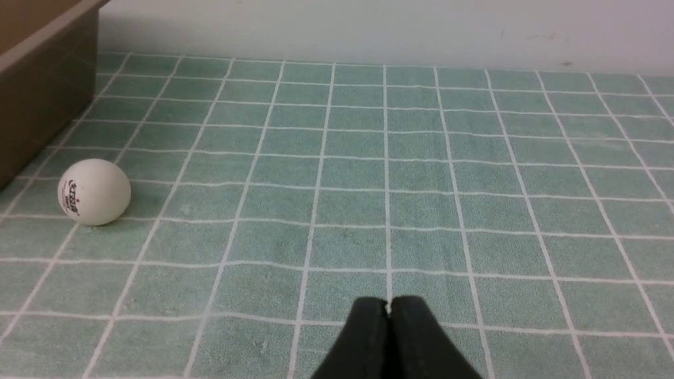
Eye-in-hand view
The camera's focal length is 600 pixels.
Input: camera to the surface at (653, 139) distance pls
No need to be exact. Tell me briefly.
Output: Around 0.48 metres.
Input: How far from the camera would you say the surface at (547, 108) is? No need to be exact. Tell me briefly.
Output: 0.52 metres or so.
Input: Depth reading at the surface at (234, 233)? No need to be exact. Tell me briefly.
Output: 0.38 metres.
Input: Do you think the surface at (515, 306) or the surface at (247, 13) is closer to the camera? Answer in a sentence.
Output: The surface at (515, 306) is in front.
